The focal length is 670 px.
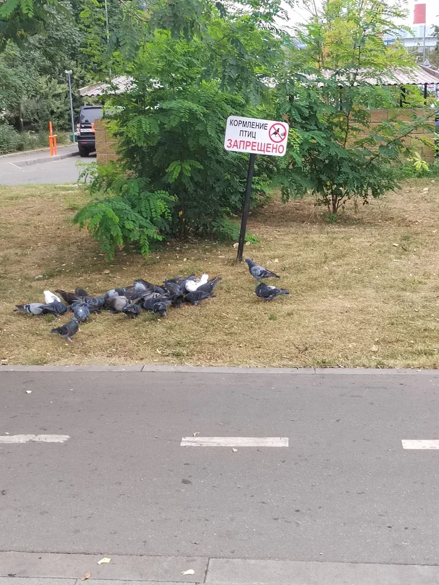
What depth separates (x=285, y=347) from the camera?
6.11m

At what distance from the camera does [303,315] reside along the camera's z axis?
269 inches

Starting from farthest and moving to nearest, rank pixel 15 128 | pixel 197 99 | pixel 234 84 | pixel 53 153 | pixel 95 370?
pixel 15 128, pixel 53 153, pixel 197 99, pixel 234 84, pixel 95 370

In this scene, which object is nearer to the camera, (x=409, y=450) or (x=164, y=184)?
(x=409, y=450)

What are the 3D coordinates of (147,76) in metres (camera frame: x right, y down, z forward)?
(-0.93, -2.79, 8.62)

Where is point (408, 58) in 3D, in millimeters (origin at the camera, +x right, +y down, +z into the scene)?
(2975, -3680, 10523)

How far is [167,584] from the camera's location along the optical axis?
3.11 m

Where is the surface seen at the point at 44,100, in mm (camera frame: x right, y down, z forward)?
(-9582, -10490, 36562)

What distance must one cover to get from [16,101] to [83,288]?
27312mm

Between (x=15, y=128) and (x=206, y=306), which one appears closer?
(x=206, y=306)

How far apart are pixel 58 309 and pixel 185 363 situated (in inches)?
70.2

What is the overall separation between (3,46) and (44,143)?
27.6m

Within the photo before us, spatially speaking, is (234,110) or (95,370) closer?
(95,370)

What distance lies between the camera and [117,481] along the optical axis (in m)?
3.99

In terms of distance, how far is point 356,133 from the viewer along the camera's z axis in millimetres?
11281

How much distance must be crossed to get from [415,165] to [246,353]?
745 cm

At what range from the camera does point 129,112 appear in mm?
8922

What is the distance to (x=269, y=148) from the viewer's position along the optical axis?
26.9ft

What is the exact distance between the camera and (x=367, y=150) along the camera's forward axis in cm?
1109

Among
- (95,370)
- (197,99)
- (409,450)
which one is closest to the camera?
(409,450)

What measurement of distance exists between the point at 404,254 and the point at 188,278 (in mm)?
3240

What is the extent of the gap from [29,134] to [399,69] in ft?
88.3

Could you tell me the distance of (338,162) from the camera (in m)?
11.0
